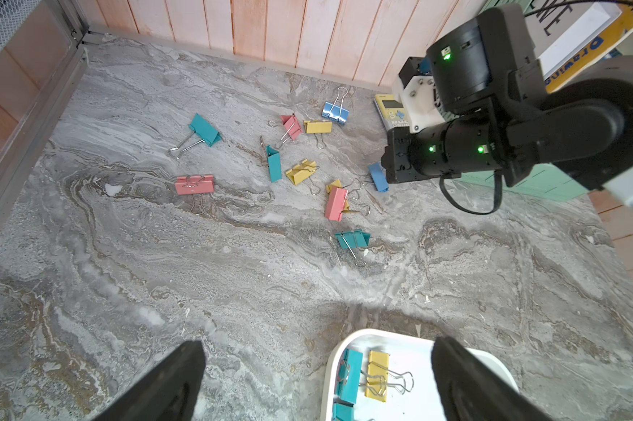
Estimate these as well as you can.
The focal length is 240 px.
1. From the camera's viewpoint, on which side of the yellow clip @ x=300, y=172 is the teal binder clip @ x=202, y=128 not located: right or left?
Right
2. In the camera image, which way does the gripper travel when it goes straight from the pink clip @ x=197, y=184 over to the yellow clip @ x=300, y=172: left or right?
Right
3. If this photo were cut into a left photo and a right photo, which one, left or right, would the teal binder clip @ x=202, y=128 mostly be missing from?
Right
